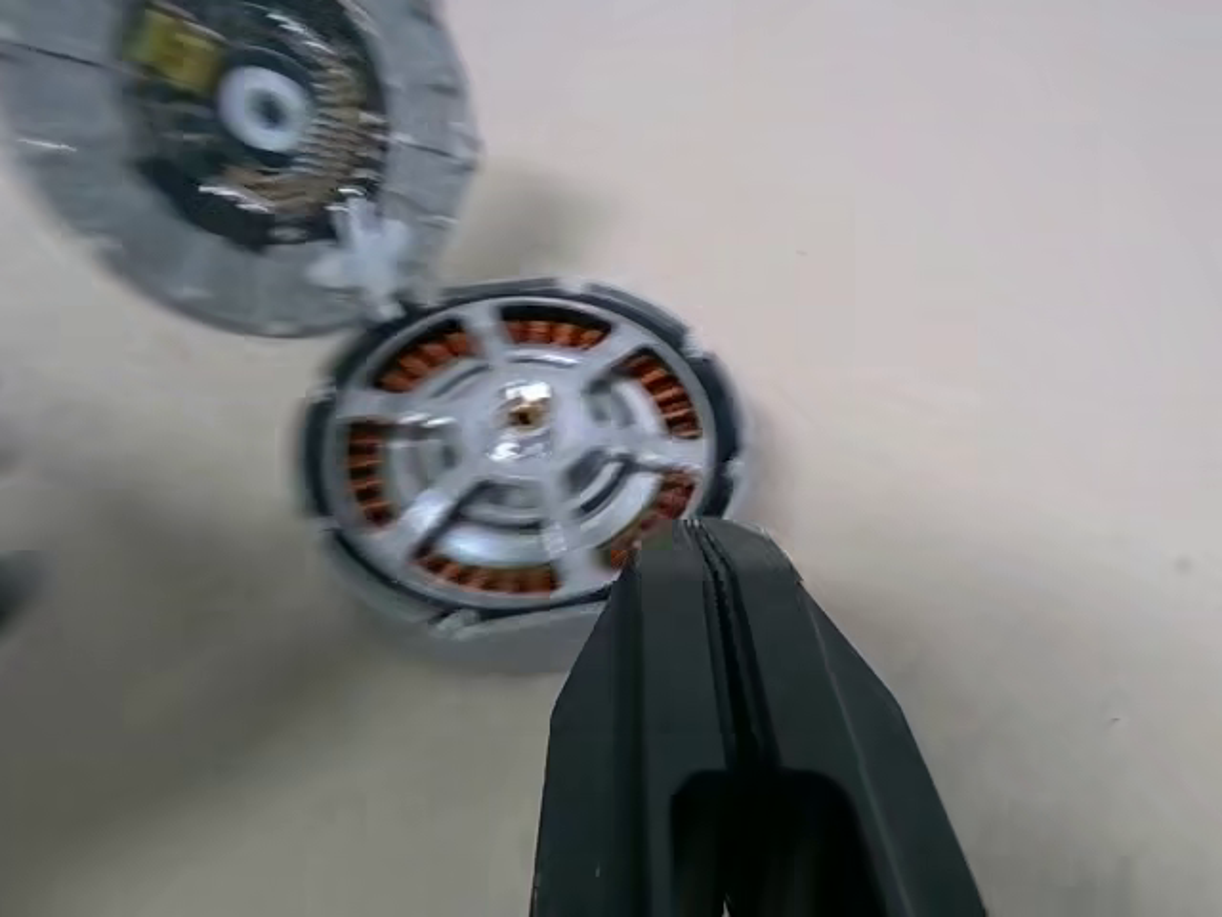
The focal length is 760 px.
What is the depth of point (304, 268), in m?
0.16
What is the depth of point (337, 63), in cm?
15.6
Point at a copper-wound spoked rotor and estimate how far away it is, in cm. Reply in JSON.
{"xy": [503, 440], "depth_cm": 15.5}
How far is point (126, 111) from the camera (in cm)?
13.3
